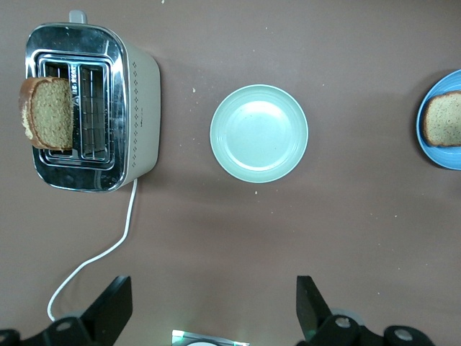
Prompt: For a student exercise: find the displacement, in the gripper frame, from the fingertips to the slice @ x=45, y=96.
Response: Left by 25.5 cm / up by 15.4 cm / forward by 24.2 cm.

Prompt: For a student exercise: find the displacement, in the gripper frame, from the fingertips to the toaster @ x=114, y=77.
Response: Left by 16.3 cm / up by 18.4 cm / forward by 25.7 cm.

